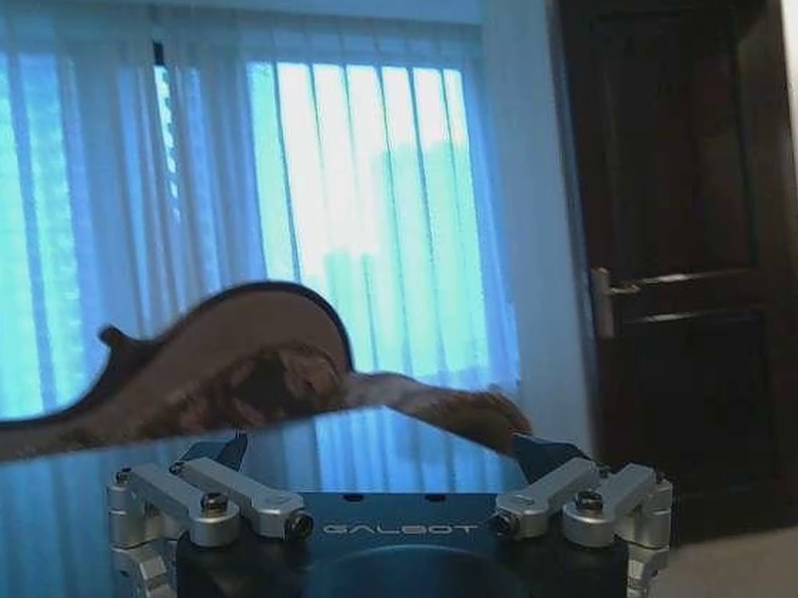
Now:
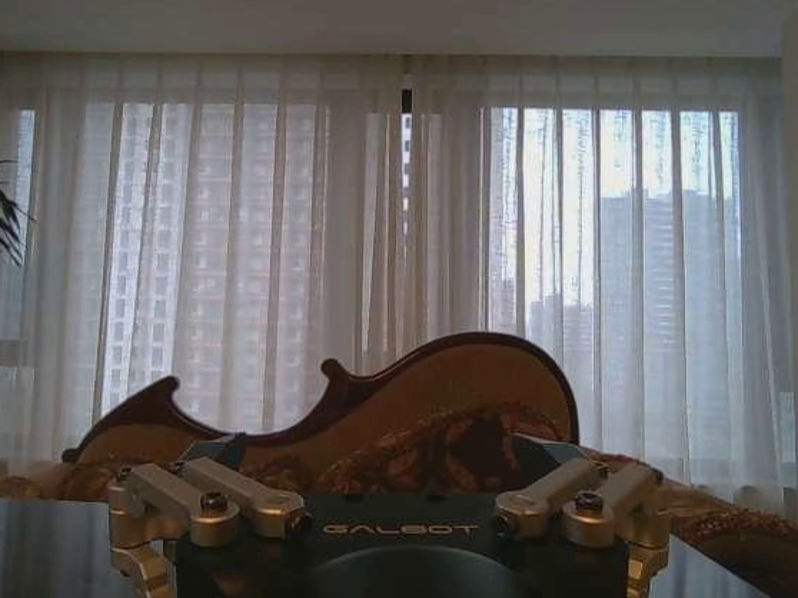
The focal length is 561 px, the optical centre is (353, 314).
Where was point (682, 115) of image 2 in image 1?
[416, 72]
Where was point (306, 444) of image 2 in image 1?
[93, 415]
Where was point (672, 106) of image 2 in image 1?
[407, 64]
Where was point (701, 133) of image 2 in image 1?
[433, 89]
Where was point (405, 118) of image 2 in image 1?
[159, 72]
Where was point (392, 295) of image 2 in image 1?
[169, 256]
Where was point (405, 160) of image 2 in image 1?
[165, 117]
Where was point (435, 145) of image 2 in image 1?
[195, 100]
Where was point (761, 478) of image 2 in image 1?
[500, 376]
